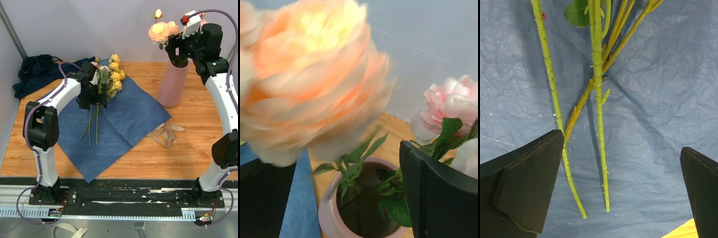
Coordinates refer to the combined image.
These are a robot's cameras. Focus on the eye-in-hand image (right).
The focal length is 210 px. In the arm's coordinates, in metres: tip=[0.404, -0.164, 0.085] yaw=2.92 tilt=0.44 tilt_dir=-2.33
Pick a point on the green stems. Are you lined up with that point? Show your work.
Green stems: pixel (597, 99)
Going straight down, the gripper lands at: (604, 110)
Offset right in the picture ≈ -0.005 m
Offset up in the picture ≈ 0.014 m
Picture right, in the arm's axes = (cos(yaw), sin(yaw)) = (cos(2.92), sin(2.92)) = (-0.976, 0.220)
Picture up, in the arm's axes = (-sin(yaw), cos(yaw)) = (-0.220, -0.976)
Move = offset right × picture right + offset up × picture up = -0.005 × (-0.976, 0.220) + 0.014 × (-0.220, -0.976) = (0.002, -0.015) m
New position = tip + move = (0.404, -0.164) + (0.002, -0.015) = (0.406, -0.179) m
Length of the move = √(0.002² + (-0.015)²) = 0.015 m
Lined up (within 0.02 m)? 0.015 < 0.02, so yes
